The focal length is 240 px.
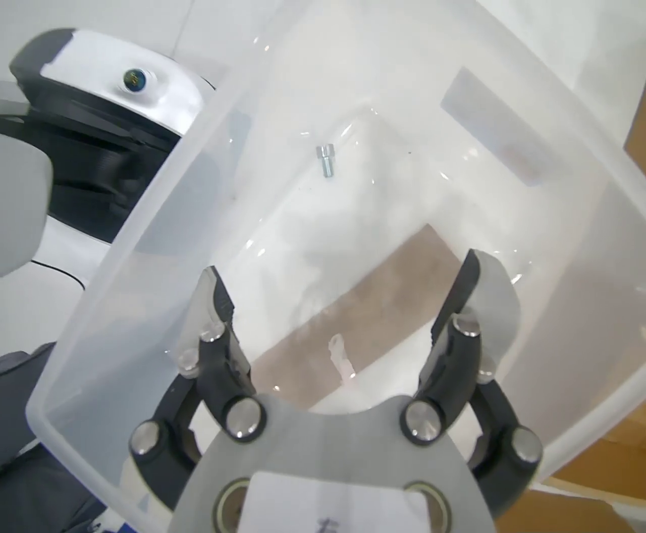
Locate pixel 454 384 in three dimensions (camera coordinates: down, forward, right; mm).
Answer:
(37, 64, 34)

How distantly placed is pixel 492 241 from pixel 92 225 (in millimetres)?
815

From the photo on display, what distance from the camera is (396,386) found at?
19.5 cm

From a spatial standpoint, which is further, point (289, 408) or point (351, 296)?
point (351, 296)

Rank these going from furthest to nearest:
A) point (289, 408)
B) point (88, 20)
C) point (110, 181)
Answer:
point (88, 20) → point (110, 181) → point (289, 408)

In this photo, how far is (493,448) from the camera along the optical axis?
61mm

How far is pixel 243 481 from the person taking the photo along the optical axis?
0.05 m

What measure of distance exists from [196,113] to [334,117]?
503 mm

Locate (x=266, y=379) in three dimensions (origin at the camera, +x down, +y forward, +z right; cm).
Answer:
(11.2, 20.5, -5.5)

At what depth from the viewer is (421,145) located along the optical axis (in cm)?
16.8

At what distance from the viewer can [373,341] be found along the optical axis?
0.19 m

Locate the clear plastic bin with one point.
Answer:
(126, 263)

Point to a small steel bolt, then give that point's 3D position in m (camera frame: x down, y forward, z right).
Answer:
(325, 161), at (-0.066, 0.176, -0.002)

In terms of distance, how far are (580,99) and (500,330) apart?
7.63 inches

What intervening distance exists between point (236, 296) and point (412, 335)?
5.68 inches

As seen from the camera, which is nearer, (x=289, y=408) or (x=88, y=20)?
(x=289, y=408)

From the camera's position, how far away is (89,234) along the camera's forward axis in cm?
54.4

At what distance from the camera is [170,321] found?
199 millimetres

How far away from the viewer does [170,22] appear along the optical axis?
0.81 m
